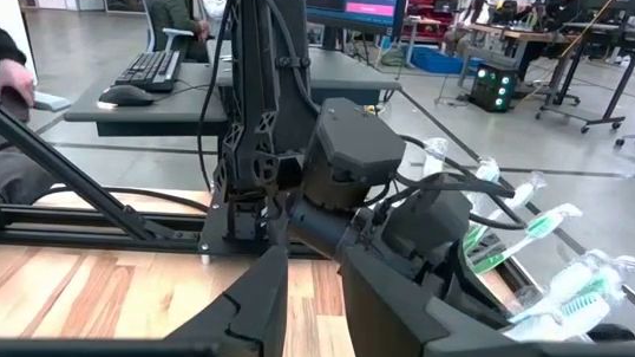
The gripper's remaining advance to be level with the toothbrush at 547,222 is 9.2 inches.
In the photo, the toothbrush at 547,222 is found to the right of the gripper.
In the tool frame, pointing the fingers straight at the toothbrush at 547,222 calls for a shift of 9.6 inches to the right and 3.7 inches down.
